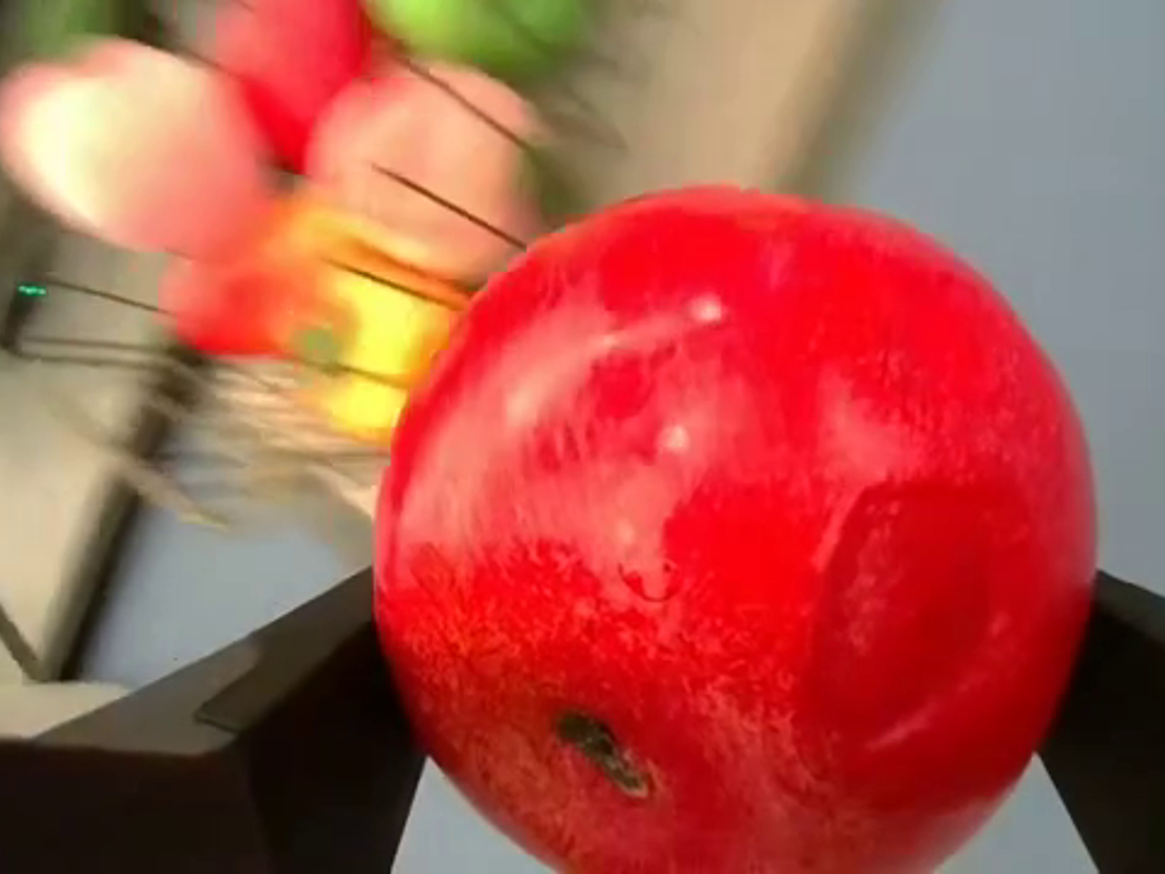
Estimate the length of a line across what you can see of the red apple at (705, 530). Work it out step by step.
Physical size ≈ 6.9 cm
Edge pixels: (374, 530), (1093, 530)
Size in pixels = 1093 - 374 = 719 px
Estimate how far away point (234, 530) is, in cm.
40.1
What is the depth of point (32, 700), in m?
0.374
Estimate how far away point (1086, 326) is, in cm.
23.0
